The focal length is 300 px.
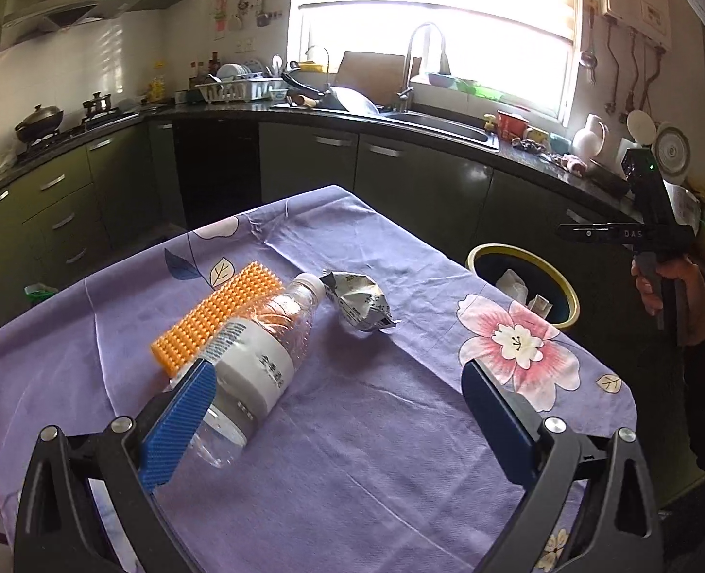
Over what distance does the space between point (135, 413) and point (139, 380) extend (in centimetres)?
3.3

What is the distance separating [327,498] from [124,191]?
1800 millimetres

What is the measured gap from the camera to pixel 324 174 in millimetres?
972

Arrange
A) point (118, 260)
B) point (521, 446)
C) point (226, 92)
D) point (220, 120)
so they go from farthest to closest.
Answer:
point (118, 260) > point (226, 92) > point (220, 120) > point (521, 446)

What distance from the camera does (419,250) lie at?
413 millimetres

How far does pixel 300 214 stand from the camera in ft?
1.412

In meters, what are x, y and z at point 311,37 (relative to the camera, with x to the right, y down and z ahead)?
(-0.209, -1.394, 1.236)

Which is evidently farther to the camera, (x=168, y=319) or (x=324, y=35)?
(x=324, y=35)

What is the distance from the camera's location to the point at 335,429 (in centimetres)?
20.9

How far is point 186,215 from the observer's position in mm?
1486

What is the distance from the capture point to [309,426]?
0.208 m

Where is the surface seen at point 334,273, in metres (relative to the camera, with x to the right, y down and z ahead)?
(-0.017, -0.012, 0.279)

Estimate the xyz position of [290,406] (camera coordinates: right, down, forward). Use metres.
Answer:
(-0.048, 0.095, 0.219)

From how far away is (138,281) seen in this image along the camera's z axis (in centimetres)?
29.0

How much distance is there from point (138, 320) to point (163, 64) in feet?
7.634

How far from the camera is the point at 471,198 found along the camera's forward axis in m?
0.794

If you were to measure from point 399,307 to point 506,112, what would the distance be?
1226 mm

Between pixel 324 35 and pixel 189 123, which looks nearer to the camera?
pixel 189 123

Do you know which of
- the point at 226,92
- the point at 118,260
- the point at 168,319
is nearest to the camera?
the point at 168,319

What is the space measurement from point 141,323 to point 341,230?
0.970 feet

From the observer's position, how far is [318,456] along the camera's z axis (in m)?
0.191

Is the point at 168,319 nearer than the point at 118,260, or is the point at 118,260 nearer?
the point at 168,319

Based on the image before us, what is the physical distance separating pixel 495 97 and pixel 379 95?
0.535m
